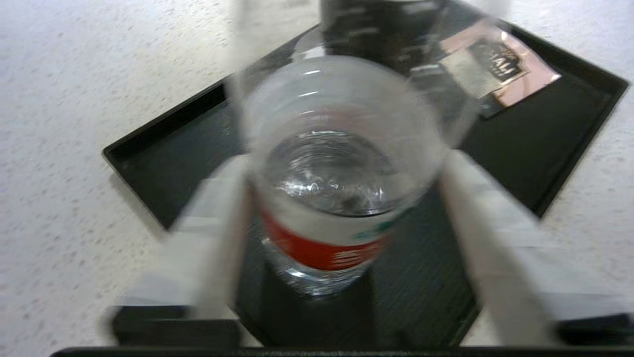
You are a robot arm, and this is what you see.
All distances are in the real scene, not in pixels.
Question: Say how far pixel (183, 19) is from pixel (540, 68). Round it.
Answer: The distance is about 35 centimetres.

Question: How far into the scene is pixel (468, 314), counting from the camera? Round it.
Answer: Pixel (468, 314) sits about 18 centimetres away.

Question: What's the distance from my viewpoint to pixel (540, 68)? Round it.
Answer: Pixel (540, 68) sits about 28 centimetres away.

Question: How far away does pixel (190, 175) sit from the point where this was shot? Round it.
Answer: Looks like 23 centimetres.

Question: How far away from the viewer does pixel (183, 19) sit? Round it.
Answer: Somewhere near 33 centimetres.

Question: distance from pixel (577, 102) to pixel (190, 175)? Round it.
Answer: Around 33 centimetres.

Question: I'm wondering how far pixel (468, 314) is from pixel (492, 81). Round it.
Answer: They're about 20 centimetres apart.

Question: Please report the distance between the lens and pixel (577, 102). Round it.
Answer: Roughly 27 centimetres from the viewpoint.

